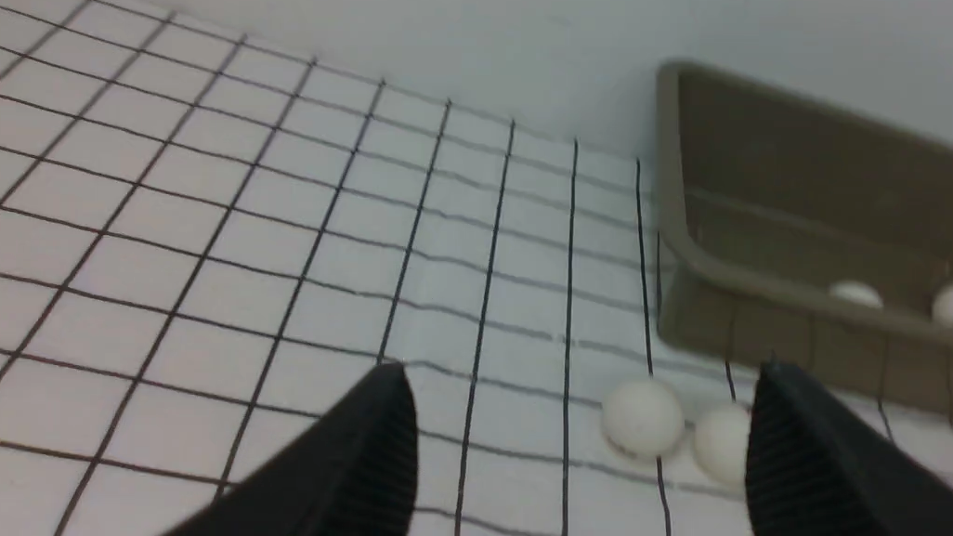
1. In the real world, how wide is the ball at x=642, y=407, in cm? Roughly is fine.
4 cm
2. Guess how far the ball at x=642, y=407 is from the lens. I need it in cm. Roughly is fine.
39 cm
